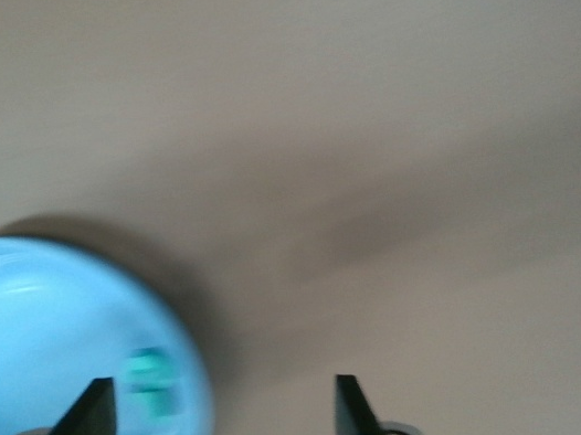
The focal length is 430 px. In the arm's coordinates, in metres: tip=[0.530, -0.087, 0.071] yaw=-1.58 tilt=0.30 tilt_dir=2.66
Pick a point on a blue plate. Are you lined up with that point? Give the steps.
Blue plate: pixel (9, 320)
Where the gripper would land: (254, 292)
Offset right in the image ~ -0.152 m
Offset up in the image ~ -0.025 m
Image right, in the arm's axes = (cos(yaw), sin(yaw)) = (cos(-1.58), sin(-1.58)) = (-0.009, -1.000)
Image up, in the arm's axes = (-sin(yaw), cos(yaw)) = (1.000, -0.009)
Move = offset right * image right + offset up * image up = -0.152 * (-0.009, -1.000) + (-0.025) * (1.000, -0.009) = (-0.024, 0.152) m
New position = tip + move = (0.530, -0.087) + (-0.024, 0.152) = (0.506, 0.065) m
Length of the move = sqrt((-0.024)**2 + 0.152**2) = 0.154 m
Lined up (within 0.02 m)? 0.154 >= 0.02, so no
